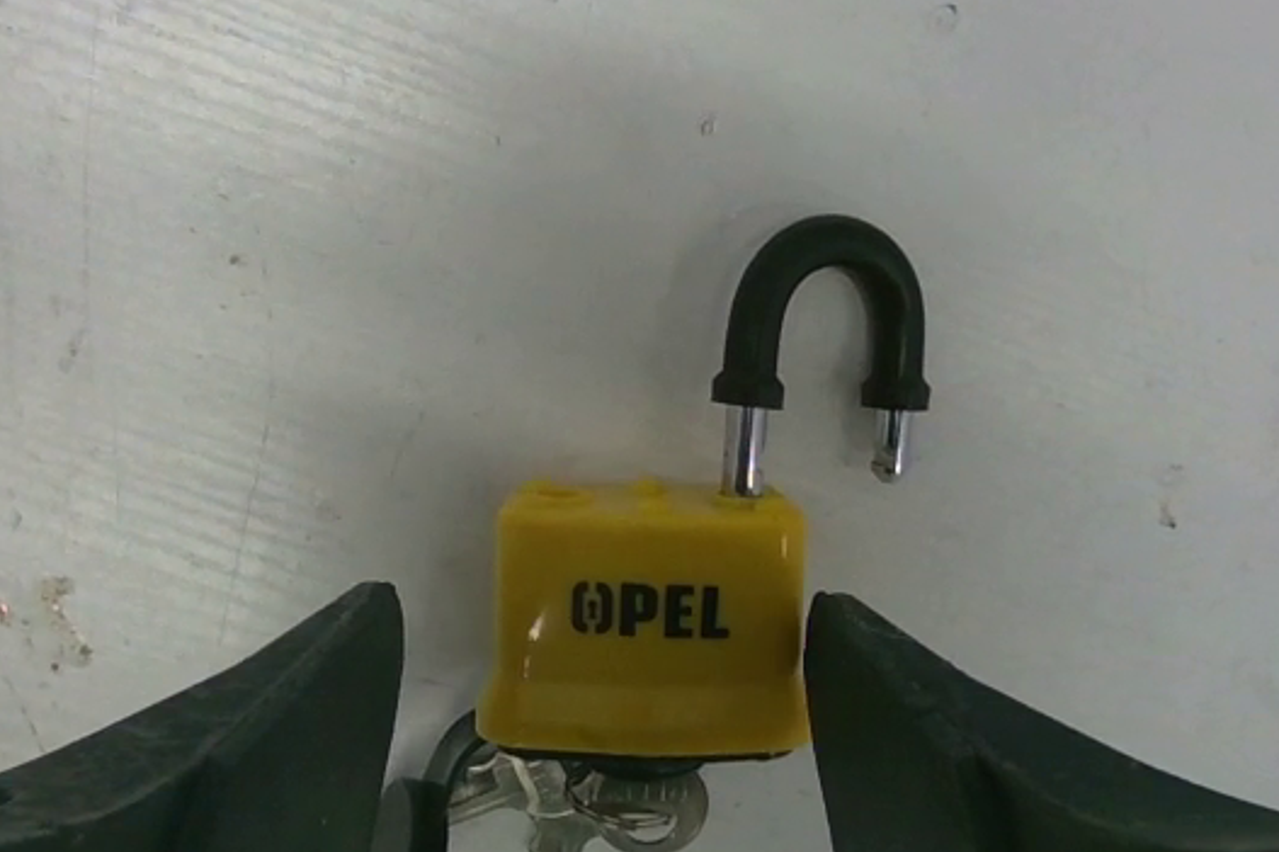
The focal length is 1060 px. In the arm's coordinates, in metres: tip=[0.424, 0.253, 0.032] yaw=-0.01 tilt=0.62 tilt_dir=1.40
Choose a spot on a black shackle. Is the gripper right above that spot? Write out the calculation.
Black shackle: pixel (819, 243)
Going straight down, the gripper lands at: (599, 608)
Offset right in the picture ≈ 0.033 m
Offset up in the picture ≈ 0.050 m
Picture right, in the arm's axes = (cos(yaw), sin(yaw)) = (cos(-0.01), sin(-0.01)) = (1.000, -0.010)
Picture up, in the arm's axes = (-sin(yaw), cos(yaw)) = (0.010, 1.000)
Move = offset right × picture right + offset up × picture up = 0.033 × (1.000, -0.010) + 0.050 × (0.010, 1.000) = (0.034, 0.050) m
Goal = tip + move = (0.424, 0.253) + (0.034, 0.050) = (0.458, 0.303) m
Distance to move = √(0.034² + 0.050²) = 0.060 m
Lined up (within 0.02 m)? 0.060 ≥ 0.02, so no
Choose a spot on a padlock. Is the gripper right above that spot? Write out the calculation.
Padlock: pixel (646, 571)
Going straight down, the gripper lands at: (599, 608)
Offset right in the picture ≈ 0.007 m
Offset up in the picture ≈ 0.007 m
Picture right, in the arm's axes = (cos(yaw), sin(yaw)) = (cos(-0.01), sin(-0.01)) = (1.000, -0.010)
Picture up, in the arm's axes = (-sin(yaw), cos(yaw)) = (0.010, 1.000)
Move = offset right × picture right + offset up × picture up = 0.007 × (1.000, -0.010) + 0.007 × (0.010, 1.000) = (0.007, 0.007) m
Goal = tip + move = (0.424, 0.253) + (0.007, 0.007) = (0.431, 0.260) m
Distance to move = √(0.007² + 0.007²) = 0.010 m
Lined up (within 0.02 m)? 0.010 < 0.02, so yes
